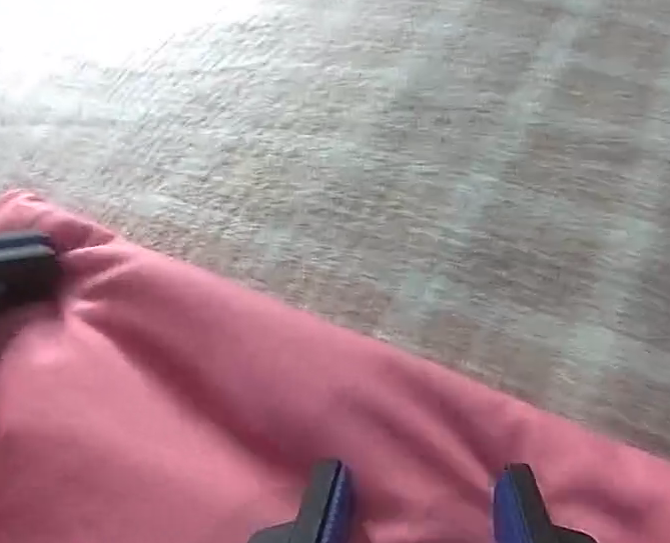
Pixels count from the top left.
### the depth at the spot at (329,177)? Measure in mm. Just the number.
213

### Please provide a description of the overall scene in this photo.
A piece of smooth pink fabric with several creases lies across a pale, grey-brown surface marked with faint lighter bands. Two dark gripper fingers with blue inner faces extend over the fabric from the bottom edge, and another dark object touches the fabric at the left. Bright light washes out the upper left corner.

### how far away is the pink garment near (168,442) from the camera in this shot
Measure in mm. Just the number.
153

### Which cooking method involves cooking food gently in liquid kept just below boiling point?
Simmering

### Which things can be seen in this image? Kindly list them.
Pink fabric, gripper fingers, a dark object at the left, a grey-brown surface

